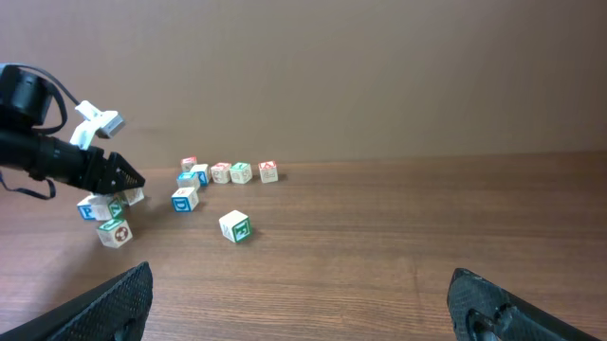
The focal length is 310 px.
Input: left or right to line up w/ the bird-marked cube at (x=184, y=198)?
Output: Left.
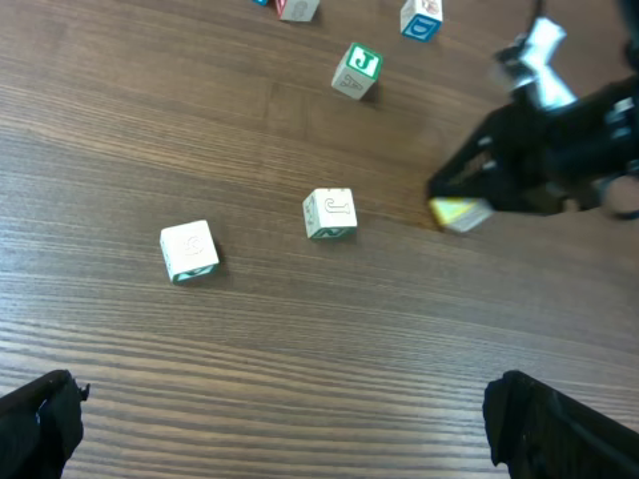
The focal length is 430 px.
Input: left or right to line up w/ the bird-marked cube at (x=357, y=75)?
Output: Right.
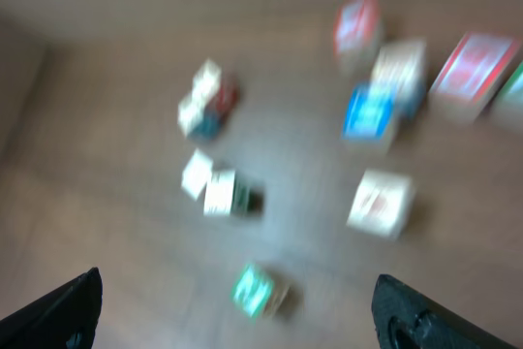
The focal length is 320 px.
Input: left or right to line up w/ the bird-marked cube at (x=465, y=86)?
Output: Right.
